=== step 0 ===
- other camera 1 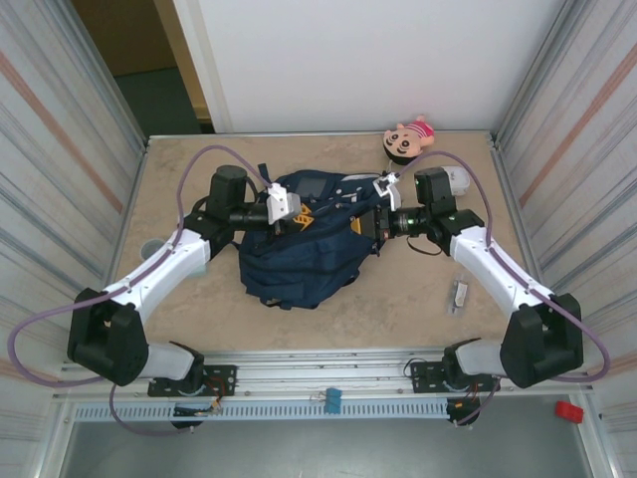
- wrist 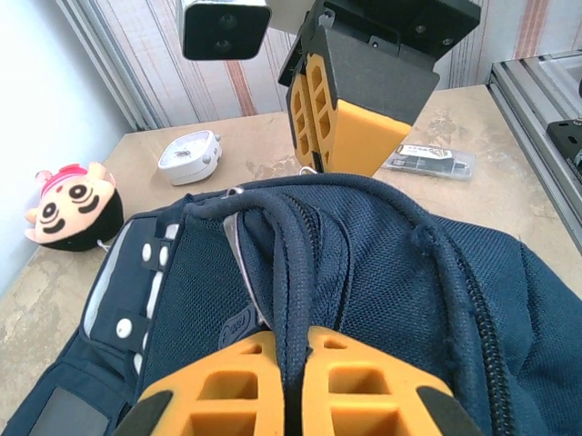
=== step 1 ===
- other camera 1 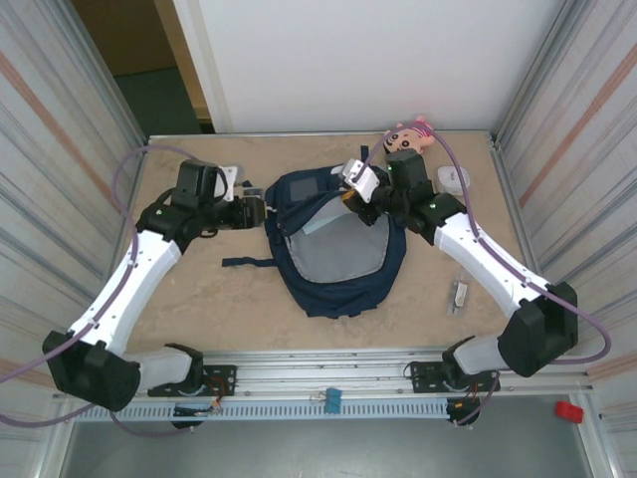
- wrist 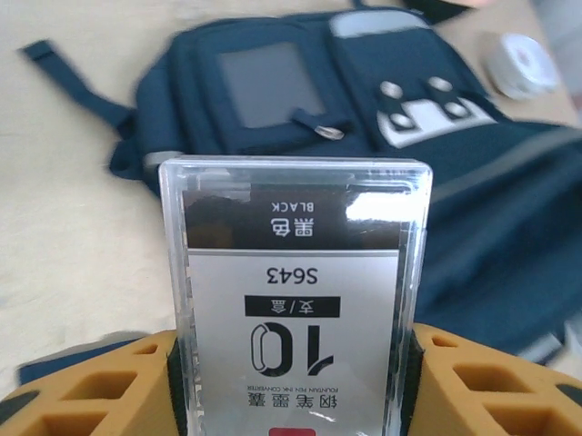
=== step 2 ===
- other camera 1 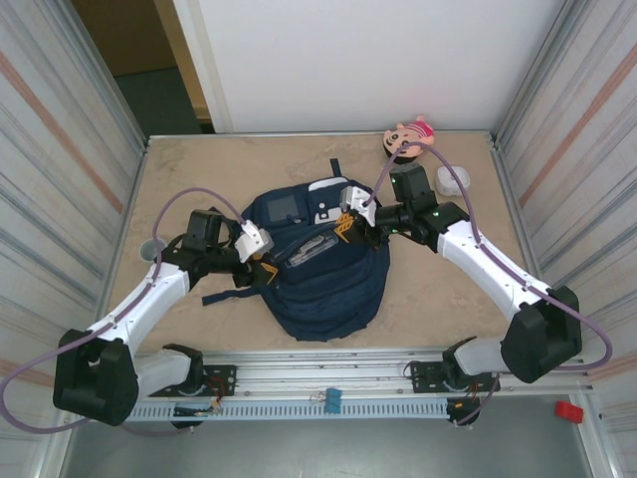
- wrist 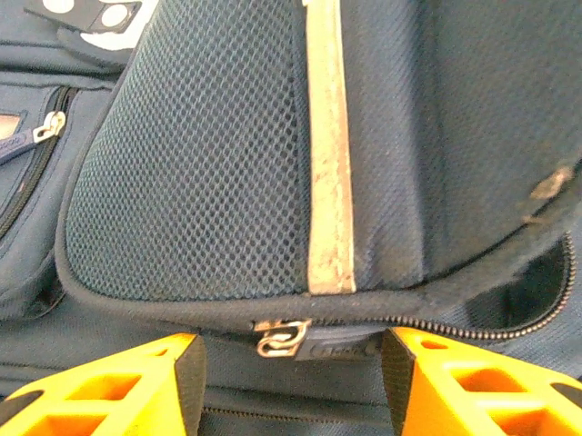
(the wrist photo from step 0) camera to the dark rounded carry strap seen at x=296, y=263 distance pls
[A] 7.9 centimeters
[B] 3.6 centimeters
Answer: [A] 7.9 centimeters
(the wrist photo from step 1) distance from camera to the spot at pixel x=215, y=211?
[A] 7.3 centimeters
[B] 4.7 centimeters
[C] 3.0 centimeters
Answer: [A] 7.3 centimeters
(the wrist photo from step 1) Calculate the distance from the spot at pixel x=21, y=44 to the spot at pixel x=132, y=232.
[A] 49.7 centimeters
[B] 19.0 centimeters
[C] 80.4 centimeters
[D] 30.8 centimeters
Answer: [B] 19.0 centimeters
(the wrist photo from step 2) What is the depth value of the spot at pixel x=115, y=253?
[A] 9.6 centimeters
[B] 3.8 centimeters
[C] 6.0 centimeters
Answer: [A] 9.6 centimeters
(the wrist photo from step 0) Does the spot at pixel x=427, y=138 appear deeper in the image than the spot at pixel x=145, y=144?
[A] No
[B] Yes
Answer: [A] No
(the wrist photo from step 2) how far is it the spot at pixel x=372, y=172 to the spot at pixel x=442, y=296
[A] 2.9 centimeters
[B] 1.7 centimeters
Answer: [A] 2.9 centimeters
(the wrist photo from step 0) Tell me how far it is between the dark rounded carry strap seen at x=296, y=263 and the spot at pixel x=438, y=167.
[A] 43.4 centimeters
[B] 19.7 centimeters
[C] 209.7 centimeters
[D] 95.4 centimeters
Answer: [A] 43.4 centimeters
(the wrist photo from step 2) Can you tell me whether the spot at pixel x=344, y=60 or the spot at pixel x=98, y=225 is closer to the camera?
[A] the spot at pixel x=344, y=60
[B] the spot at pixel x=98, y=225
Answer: [A] the spot at pixel x=344, y=60
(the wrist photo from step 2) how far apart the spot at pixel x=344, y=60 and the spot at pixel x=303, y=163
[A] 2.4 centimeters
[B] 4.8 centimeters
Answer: [A] 2.4 centimeters
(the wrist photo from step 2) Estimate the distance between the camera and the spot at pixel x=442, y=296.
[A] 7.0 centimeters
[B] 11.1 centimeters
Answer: [A] 7.0 centimeters
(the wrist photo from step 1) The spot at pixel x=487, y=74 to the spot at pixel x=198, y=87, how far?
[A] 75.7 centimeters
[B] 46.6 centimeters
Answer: [B] 46.6 centimeters
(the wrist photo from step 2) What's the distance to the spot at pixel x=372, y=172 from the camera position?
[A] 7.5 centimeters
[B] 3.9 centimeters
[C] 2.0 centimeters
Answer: [A] 7.5 centimeters
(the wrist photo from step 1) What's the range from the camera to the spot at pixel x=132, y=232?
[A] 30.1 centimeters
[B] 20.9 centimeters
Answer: [A] 30.1 centimeters
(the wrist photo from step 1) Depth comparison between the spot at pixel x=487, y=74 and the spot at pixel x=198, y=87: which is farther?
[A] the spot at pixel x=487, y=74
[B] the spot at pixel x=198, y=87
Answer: [A] the spot at pixel x=487, y=74
